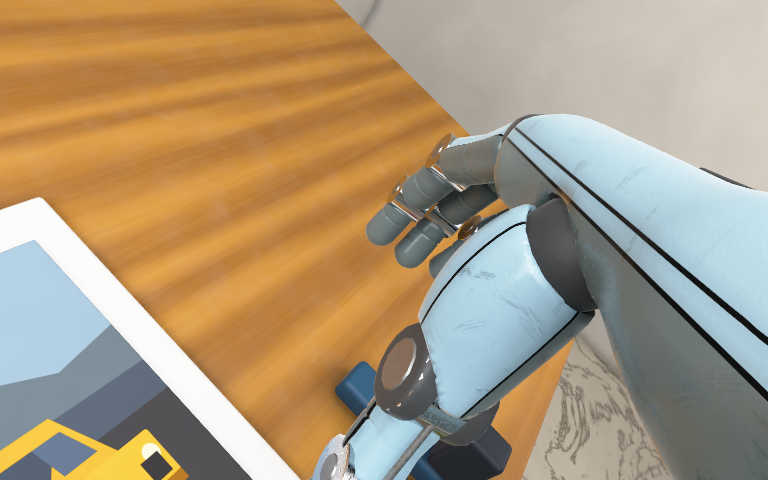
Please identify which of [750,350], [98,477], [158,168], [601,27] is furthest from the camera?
[601,27]

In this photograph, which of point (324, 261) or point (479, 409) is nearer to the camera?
point (479, 409)

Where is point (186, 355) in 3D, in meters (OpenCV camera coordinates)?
(-0.213, 0.124, 0.561)

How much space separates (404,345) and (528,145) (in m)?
0.059

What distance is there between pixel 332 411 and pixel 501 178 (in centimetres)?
54.9

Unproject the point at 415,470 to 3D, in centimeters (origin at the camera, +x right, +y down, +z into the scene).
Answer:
(3.8, 27.5, 62.1)

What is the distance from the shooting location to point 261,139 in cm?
85.1

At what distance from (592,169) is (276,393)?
1.840ft

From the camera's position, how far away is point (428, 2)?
7.051 ft

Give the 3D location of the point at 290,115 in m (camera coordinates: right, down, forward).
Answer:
(-0.167, -0.223, 0.932)

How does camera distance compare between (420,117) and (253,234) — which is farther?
(420,117)

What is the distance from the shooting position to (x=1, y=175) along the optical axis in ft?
1.899

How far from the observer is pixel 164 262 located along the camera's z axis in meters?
0.624

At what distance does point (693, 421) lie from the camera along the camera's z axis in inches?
2.41

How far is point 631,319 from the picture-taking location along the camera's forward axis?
0.239ft

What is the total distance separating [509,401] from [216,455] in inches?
18.19

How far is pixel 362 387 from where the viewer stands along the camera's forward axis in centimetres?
62.9

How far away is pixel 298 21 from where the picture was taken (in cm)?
115.1

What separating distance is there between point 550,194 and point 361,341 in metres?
0.625

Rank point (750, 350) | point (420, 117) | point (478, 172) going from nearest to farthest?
point (750, 350)
point (478, 172)
point (420, 117)

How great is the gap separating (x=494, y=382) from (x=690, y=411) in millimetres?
53

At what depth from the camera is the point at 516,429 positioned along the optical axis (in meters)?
0.776
